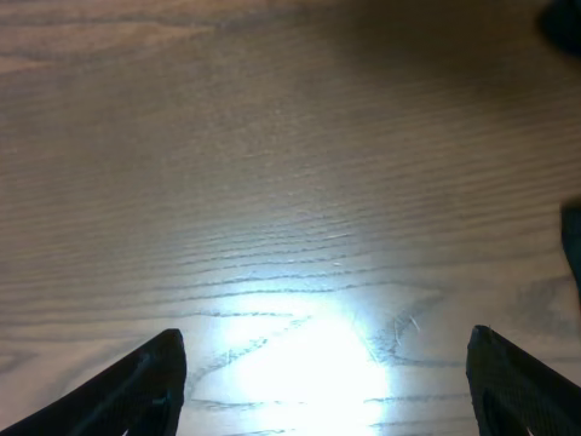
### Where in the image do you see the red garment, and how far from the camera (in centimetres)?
No red garment in view

